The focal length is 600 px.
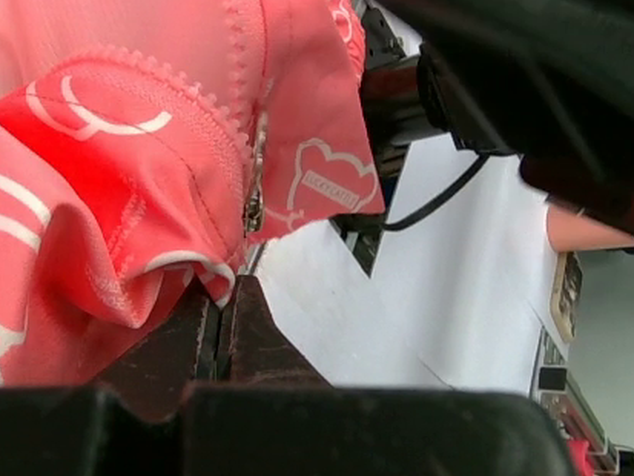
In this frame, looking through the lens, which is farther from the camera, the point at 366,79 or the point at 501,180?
the point at 501,180

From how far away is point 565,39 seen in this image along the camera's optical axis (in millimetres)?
98

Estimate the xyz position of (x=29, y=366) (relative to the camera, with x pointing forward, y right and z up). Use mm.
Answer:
(112, -55, -25)

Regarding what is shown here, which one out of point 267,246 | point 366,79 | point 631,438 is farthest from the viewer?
point 631,438

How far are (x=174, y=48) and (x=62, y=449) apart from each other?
4.65 inches

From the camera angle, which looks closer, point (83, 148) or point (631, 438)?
point (83, 148)

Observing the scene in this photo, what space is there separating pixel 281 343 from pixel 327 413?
0.065m

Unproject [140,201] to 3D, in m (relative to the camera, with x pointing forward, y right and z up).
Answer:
(0.120, -0.036, 0.007)

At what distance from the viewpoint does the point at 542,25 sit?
0.098 metres

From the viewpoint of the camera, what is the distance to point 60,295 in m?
0.122

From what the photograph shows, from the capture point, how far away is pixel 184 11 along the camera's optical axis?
13.9 centimetres

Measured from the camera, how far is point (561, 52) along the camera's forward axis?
9.9cm

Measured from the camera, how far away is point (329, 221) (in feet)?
1.425

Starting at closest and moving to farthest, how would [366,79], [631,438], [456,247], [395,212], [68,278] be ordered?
[68,278] < [366,79] < [395,212] < [456,247] < [631,438]

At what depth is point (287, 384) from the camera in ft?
0.268

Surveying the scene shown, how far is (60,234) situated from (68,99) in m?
0.032

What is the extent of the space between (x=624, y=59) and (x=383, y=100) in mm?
359

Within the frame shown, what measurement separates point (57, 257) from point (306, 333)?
0.290 m

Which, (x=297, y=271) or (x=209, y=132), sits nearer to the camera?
(x=209, y=132)

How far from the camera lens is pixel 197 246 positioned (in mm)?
122

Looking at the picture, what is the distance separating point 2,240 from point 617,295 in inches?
103.64

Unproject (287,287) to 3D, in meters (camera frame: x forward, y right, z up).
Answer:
(0.388, -0.019, -0.032)

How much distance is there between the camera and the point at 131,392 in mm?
76
